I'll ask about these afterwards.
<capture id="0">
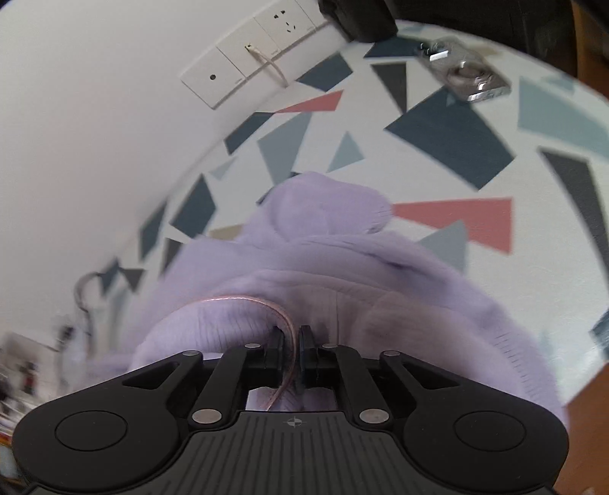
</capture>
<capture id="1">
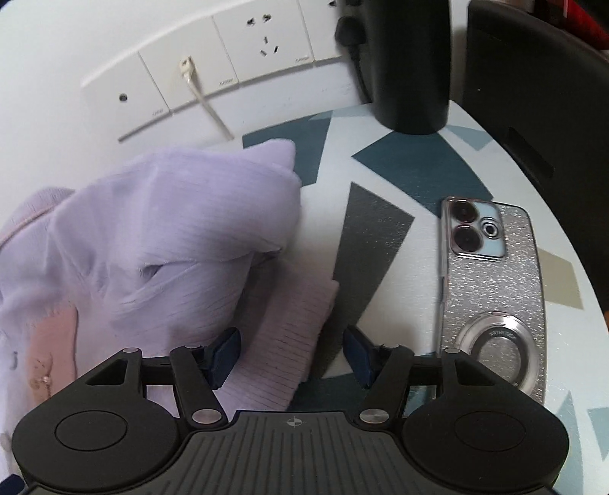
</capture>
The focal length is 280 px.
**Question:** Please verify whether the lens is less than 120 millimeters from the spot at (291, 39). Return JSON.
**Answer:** {"value": false}

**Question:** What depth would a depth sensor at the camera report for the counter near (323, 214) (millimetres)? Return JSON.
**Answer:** {"value_mm": 237}

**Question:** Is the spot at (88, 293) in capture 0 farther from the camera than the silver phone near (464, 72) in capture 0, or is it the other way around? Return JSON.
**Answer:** {"value": "spot at (88, 293) in capture 0"}

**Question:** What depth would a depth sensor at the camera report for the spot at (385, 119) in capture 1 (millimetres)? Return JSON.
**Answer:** {"value_mm": 275}

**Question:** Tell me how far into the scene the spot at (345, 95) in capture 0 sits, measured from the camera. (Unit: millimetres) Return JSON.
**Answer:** {"value_mm": 386}

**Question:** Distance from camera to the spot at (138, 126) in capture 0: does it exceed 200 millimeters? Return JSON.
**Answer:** {"value": true}

